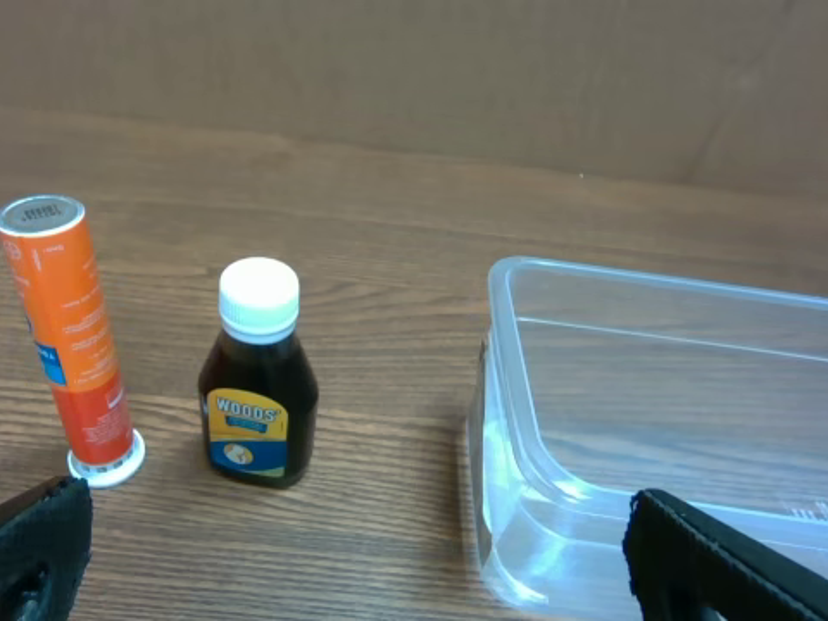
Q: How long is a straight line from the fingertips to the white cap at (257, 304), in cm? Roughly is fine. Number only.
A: 12
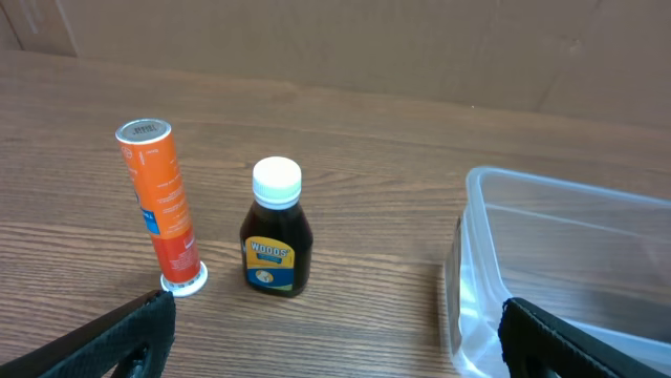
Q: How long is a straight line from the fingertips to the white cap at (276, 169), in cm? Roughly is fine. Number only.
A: 13
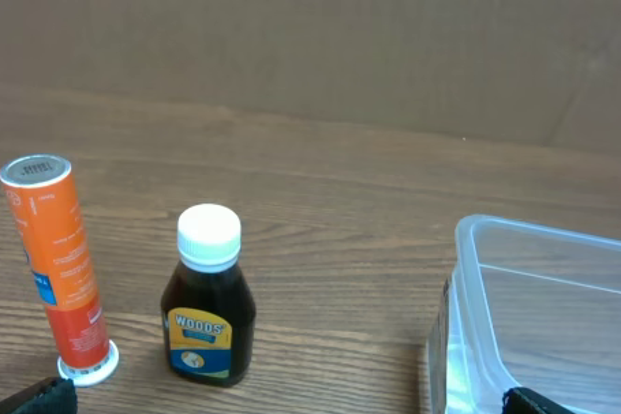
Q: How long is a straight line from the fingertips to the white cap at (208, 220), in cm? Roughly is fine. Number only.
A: 13
